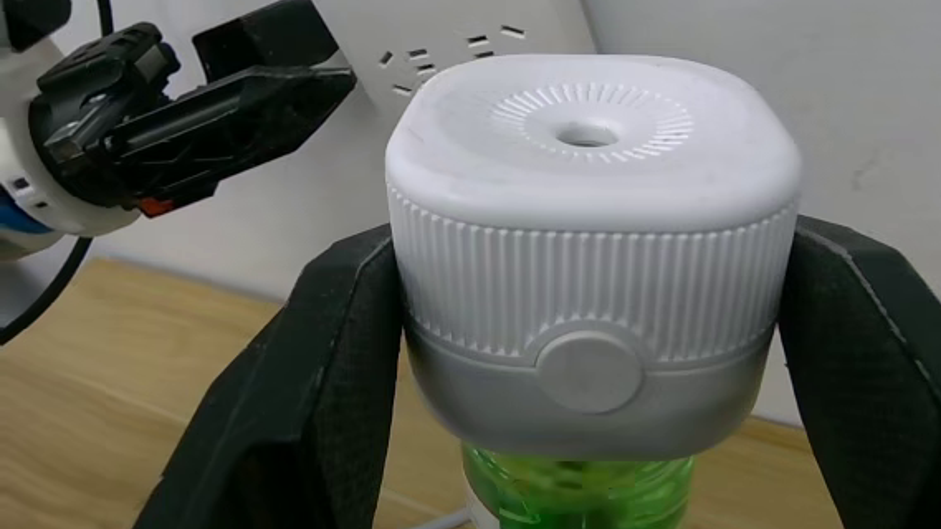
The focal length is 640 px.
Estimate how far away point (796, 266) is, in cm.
9.0
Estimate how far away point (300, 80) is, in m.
0.223
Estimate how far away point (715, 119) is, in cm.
9.4
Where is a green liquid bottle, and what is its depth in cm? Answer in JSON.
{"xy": [569, 505], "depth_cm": 9.6}
